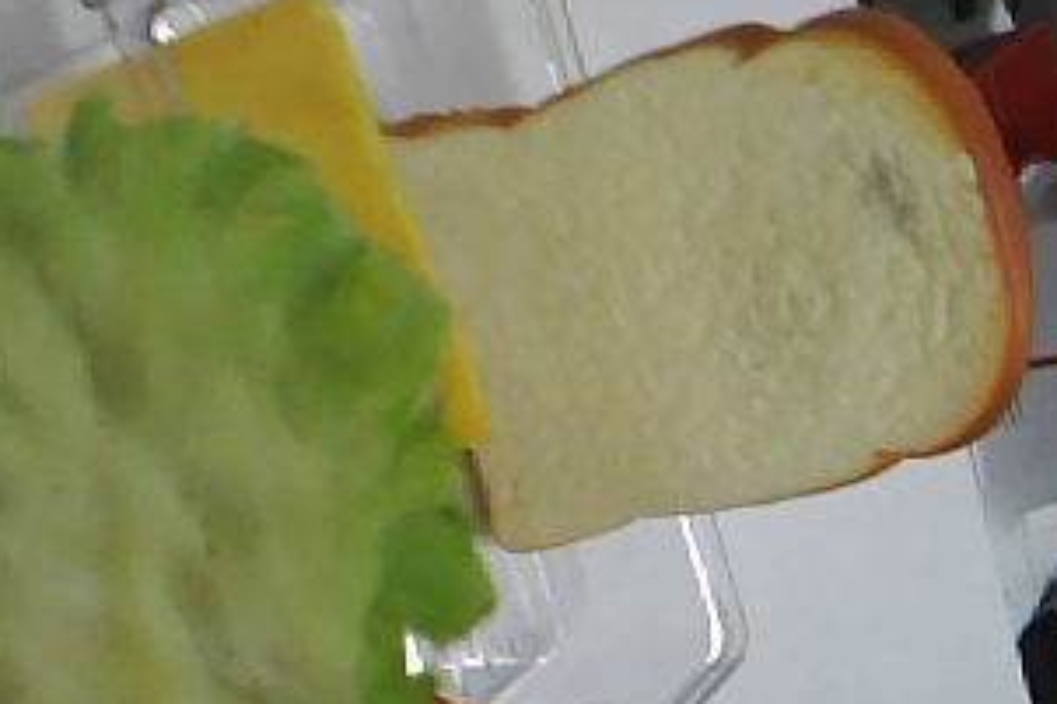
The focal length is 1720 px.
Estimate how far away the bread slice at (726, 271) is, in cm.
37.0
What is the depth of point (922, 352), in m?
0.353
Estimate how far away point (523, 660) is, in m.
0.433
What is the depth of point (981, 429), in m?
0.354
